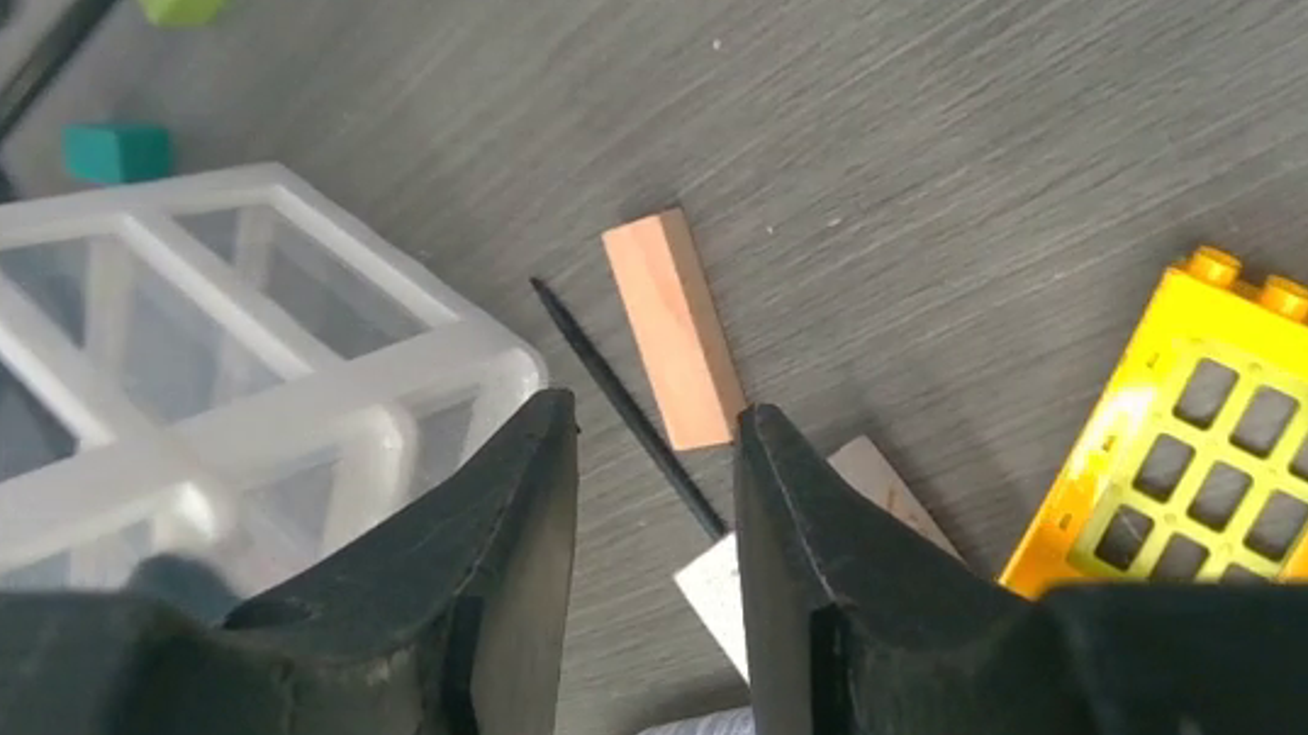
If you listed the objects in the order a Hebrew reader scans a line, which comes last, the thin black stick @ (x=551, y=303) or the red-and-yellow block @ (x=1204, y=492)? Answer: The thin black stick.
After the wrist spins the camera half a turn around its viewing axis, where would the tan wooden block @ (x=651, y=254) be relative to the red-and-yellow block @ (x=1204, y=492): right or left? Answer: Right.
